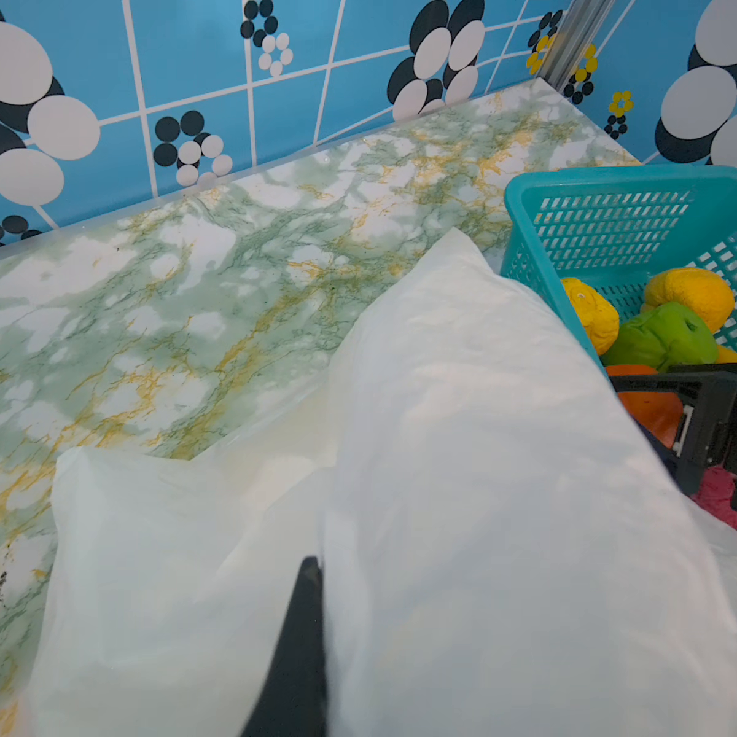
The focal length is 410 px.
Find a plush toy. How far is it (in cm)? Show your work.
Pixel: (596, 311)
Endpoints: (580, 281), (612, 343)
Size in the image = √((612 - 580)² + (343 - 281)²) = 70 px
Actual size ≈ 5.4 cm
Depth = focal length × actual size / size in the image = 410 × 5.4 / 70 = 31.6 cm
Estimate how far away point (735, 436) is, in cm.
21.3
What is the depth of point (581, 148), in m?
0.540
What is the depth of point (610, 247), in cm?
41.4
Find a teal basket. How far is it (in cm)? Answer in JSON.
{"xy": [608, 226], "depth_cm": 39.3}
